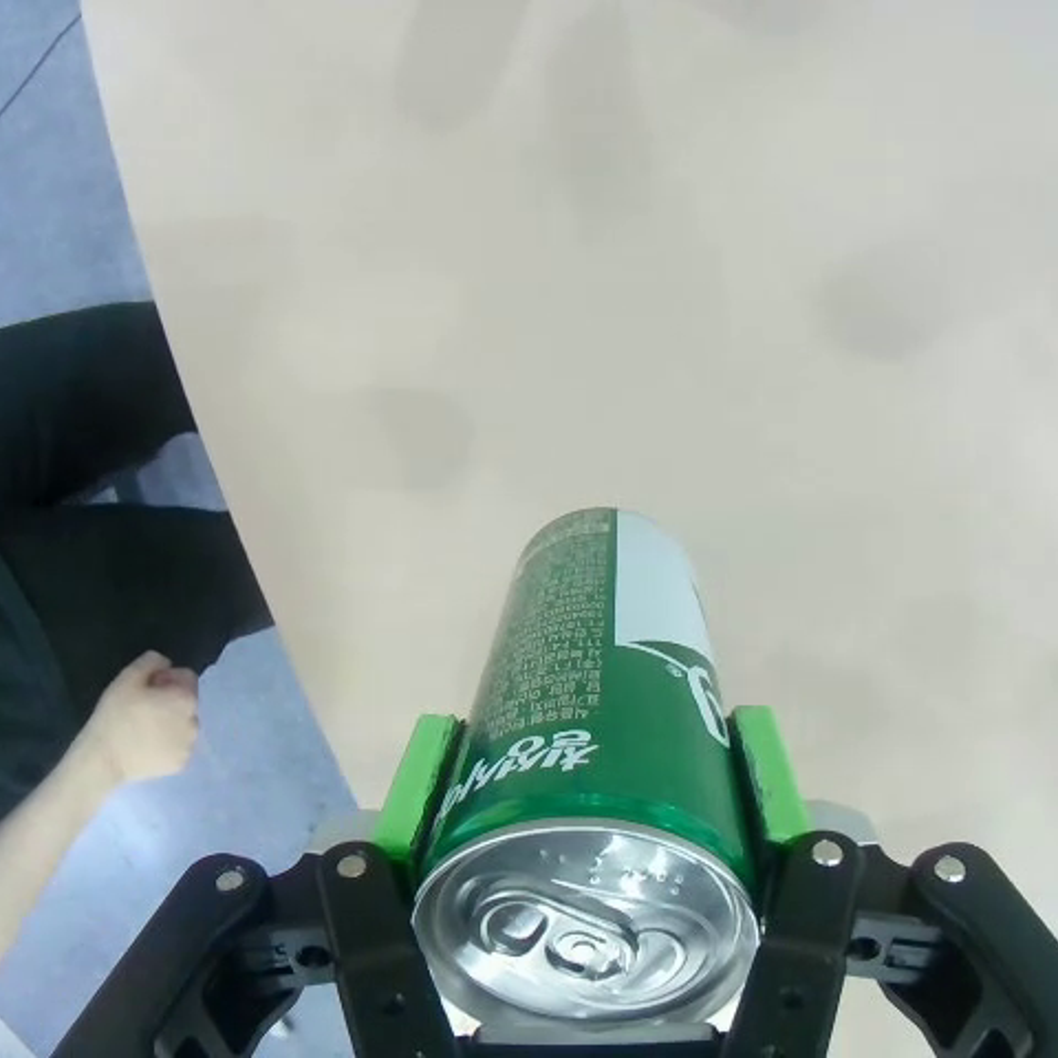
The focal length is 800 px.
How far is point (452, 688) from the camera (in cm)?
45.0
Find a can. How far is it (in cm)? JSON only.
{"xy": [583, 898], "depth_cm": 10.0}
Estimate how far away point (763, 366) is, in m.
0.37
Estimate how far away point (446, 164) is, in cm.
35.5
